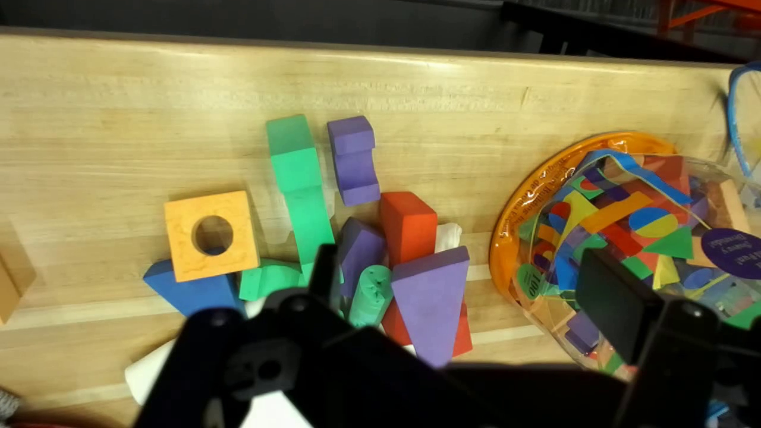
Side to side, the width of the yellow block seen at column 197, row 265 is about 7.5 cm.
